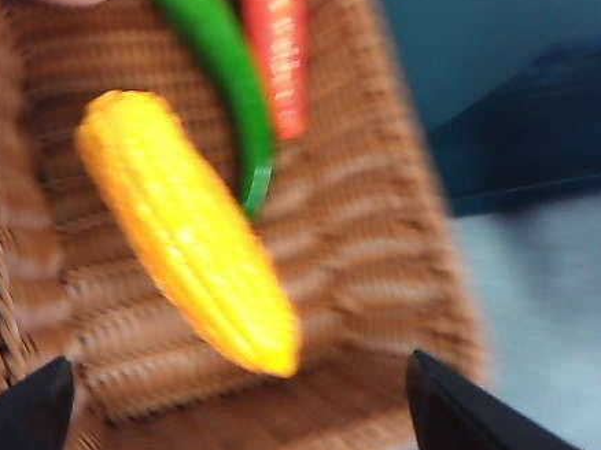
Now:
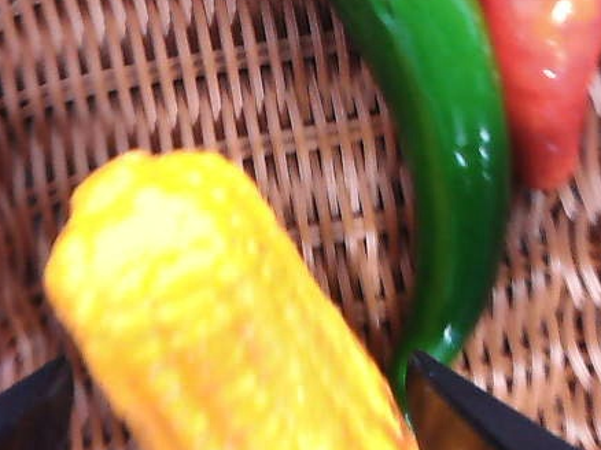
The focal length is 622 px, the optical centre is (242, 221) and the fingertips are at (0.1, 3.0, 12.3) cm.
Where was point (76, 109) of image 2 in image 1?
[66, 98]
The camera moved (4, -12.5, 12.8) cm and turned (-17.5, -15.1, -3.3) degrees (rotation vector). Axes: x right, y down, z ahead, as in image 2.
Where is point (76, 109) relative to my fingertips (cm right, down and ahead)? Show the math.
Match in image 1: (66, 98)
Lens distortion: small
Corrected for the turn = (66, 98) rotated by (17.5, 15.1, 3.3) degrees = (239, -117)
Disparity in y = -117 - 109 = -226 px
Pixels from centre = -117 - 221 = -338 px
Depth = (focal length * move down - pixels from centre * move ahead) / disparity = (622 * (-12.5) - (-338) * 12.8) / (-226) = (-7775 - (-4326.4)) / (-226) = -3448.6 / (-226) = 15.3 cm
Right of the camera = (x - centre x) * depth / focal length = (76 - 242) * 15.3 / 622 = -4.1 cm
Down from the camera = (y - centre y) * depth / focal length = (109 - 221) * 15.3 / 622 = -2.8 cm
From the fingertips = (right, down, depth) - fingertips = (-4.1, -2.8, 15.3) - (0.1, 3.0, 12.3) = (-4.2, -5.8, 3.0) cm
Would the fingertips close on that exact spot? no
